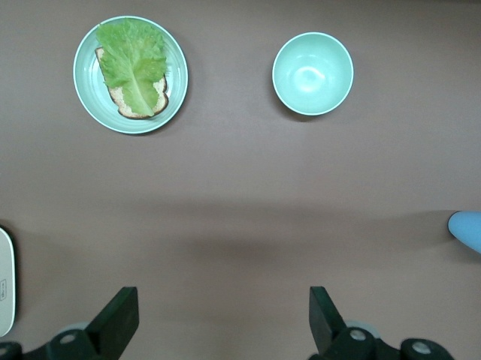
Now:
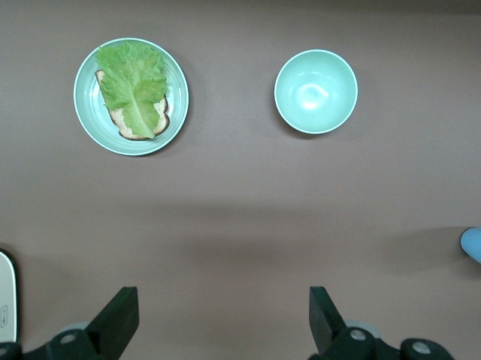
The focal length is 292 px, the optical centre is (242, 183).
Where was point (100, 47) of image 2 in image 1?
[100, 24]
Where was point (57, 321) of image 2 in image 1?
[55, 296]
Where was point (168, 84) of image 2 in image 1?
[168, 64]
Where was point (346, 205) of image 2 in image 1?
[340, 187]
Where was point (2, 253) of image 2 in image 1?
[1, 229]
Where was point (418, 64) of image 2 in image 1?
[413, 50]
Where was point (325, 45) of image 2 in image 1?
[322, 28]
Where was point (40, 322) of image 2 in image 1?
[39, 298]
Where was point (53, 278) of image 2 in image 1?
[51, 254]
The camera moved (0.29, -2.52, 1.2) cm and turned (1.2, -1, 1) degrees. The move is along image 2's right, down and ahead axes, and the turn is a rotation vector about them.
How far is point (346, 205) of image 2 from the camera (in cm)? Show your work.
In image 1: (340, 187)
Lens distortion: small
Without the rotation = (340, 187) rotated by (-1.2, 1, -1) degrees = (346, 191)
Disparity in y = 191 − 205 = -14 px
Pixels from centre = 191 − 183 = 8 px
Depth = (focal length × move down − pixels from centre × move ahead) ÷ disparity = (292 × (-2.52) − 8 × 1.2) ÷ (-14) = (-735.84 − 9.6) ÷ (-14) = -745.44 ÷ (-14) = 53.2 cm
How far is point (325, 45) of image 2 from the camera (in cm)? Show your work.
In image 1: (322, 28)
Lens distortion: small
Without the rotation = (322, 28) rotated by (-1.2, 1, -1) degrees = (324, 34)
Disparity in y = 34 − 45 = -11 px
Pixels from centre = 34 − 183 = -149 px
Depth = (focal length × move down − pixels from centre × move ahead) ÷ disparity = (292 × (-2.52) − (-149) × 1.2) ÷ (-11) = (-735.84 − (-178.8)) ÷ (-11) = -557.04 ÷ (-11) = 50.6 cm
